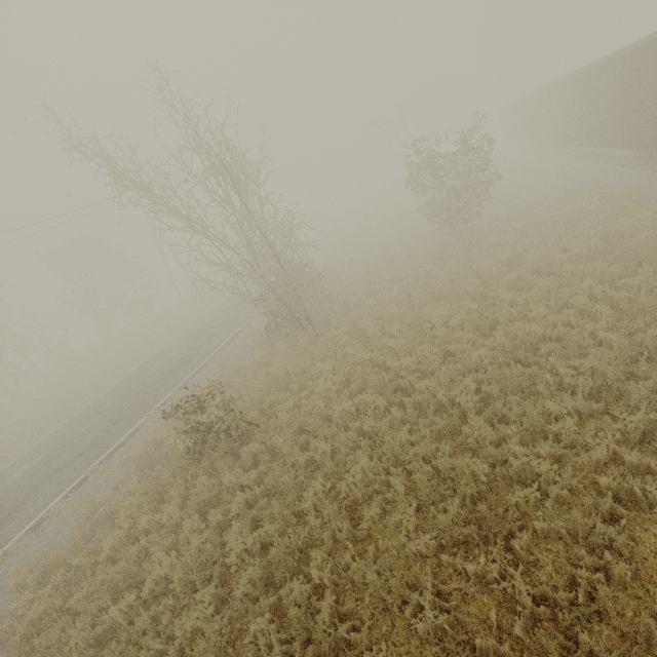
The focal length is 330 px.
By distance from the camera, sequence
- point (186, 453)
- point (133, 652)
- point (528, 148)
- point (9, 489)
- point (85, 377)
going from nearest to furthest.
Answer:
point (133, 652) → point (186, 453) → point (9, 489) → point (85, 377) → point (528, 148)

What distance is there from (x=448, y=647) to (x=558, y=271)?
11.2 meters

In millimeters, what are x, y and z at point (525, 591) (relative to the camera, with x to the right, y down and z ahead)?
(2426, 3250, 4055)

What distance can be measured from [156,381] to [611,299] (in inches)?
727

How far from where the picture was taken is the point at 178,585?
599 centimetres

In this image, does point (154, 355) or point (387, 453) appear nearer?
point (387, 453)

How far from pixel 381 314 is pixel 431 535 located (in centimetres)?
890

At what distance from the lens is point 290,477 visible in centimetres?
738

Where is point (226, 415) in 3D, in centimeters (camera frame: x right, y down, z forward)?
(-279, 237, 898)

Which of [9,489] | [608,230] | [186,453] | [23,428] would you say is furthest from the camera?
[23,428]

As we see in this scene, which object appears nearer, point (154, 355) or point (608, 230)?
point (608, 230)

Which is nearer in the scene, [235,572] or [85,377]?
[235,572]

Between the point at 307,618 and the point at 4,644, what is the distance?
6931 mm

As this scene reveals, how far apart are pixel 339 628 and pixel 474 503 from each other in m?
2.83

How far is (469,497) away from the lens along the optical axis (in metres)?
5.55

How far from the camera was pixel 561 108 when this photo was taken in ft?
68.2

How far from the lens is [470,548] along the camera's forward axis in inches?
198

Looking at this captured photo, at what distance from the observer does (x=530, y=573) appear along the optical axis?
4492 millimetres

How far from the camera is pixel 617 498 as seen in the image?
485 cm

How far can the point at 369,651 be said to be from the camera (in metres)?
4.43

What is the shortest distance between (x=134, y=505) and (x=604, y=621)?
9.66 meters

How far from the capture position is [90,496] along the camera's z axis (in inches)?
403
